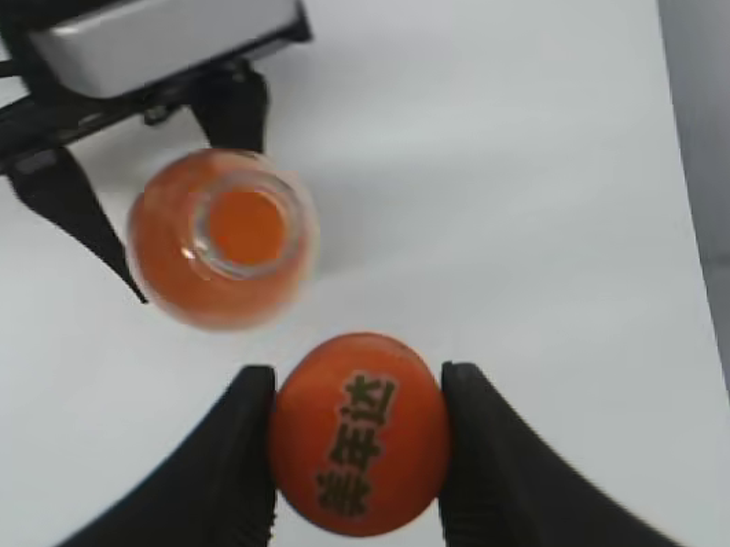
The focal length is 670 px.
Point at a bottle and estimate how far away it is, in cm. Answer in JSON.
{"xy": [222, 227], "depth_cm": 18.6}
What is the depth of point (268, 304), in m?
0.200
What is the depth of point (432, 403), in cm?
10.2
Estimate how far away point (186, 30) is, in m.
0.182
